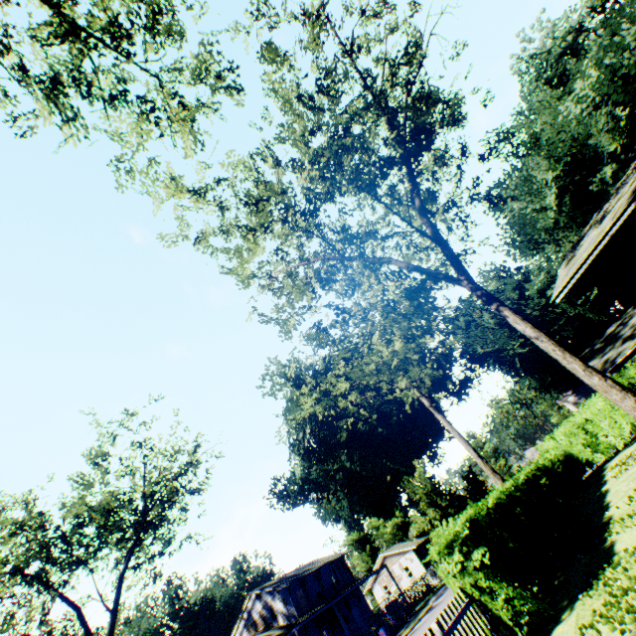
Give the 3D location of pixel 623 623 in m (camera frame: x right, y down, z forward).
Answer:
(4.43, 4.43, 4.61)

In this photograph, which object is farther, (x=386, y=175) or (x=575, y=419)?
(x=575, y=419)

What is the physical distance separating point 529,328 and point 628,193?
5.99 metres

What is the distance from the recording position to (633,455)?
15.4 meters

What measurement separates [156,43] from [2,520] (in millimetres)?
38011

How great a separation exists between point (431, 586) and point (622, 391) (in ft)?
129

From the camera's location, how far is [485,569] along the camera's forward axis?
6770 mm

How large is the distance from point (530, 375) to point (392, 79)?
57127mm

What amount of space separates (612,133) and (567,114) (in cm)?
561

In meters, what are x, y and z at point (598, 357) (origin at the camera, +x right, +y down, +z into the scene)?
(21.37, 2.99, 24.20)

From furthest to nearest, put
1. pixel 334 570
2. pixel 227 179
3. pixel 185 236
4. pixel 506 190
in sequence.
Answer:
pixel 334 570 → pixel 506 190 → pixel 185 236 → pixel 227 179

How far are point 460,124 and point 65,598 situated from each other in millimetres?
48843

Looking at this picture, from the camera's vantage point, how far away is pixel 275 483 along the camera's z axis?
133 feet

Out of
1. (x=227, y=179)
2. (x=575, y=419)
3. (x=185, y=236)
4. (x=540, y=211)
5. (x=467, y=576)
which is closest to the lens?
(x=467, y=576)

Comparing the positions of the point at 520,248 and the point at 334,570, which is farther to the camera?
the point at 334,570

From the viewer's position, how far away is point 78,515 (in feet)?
92.4

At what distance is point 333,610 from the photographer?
113ft

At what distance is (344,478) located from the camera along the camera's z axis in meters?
35.5

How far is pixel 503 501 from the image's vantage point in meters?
9.77

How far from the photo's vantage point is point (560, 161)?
2367 centimetres

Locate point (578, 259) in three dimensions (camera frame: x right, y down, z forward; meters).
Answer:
(7.20, -1.61, 8.78)

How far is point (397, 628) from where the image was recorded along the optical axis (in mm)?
23891
